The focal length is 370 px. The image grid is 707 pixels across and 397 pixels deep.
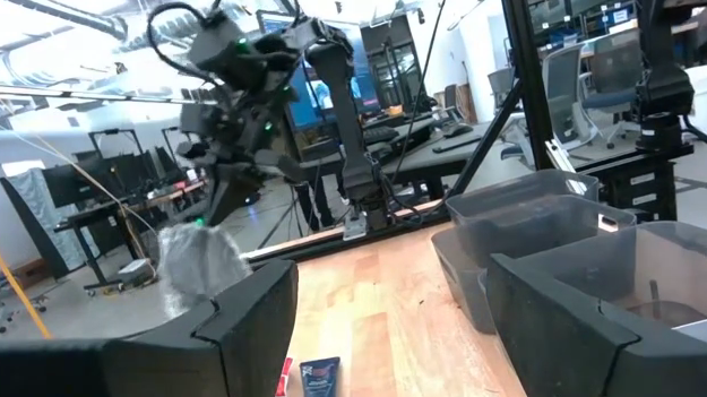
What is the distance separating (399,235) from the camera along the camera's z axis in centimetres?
75.7

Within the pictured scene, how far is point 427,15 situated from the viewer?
468.7 centimetres

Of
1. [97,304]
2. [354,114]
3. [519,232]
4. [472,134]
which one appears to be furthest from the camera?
[97,304]

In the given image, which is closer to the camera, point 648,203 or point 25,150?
point 648,203

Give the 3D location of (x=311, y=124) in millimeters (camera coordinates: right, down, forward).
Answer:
(-151, -267, 1335)

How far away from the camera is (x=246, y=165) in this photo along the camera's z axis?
0.425 meters

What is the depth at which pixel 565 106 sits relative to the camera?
2549 mm

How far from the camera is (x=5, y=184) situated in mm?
4541

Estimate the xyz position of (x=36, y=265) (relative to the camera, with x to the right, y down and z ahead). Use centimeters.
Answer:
(-407.9, 85.9, 469.8)

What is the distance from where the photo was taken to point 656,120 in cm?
71.9

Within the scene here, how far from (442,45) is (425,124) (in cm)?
350.3

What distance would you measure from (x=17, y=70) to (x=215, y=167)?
556.7 centimetres

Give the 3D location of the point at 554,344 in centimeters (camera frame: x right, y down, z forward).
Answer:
(4.1, 3.0, 7.3)

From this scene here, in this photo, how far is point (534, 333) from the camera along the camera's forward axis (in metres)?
0.080

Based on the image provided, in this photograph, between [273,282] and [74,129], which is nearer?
[273,282]

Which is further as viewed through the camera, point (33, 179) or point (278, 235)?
point (33, 179)

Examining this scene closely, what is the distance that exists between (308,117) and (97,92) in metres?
4.986

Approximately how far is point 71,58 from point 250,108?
5.457 m

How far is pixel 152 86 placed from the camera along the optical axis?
5.114 metres

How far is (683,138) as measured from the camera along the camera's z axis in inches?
28.43

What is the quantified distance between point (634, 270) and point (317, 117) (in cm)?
112.5

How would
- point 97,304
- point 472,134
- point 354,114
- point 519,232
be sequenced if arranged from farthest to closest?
point 97,304, point 472,134, point 354,114, point 519,232

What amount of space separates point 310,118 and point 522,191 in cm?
87.8
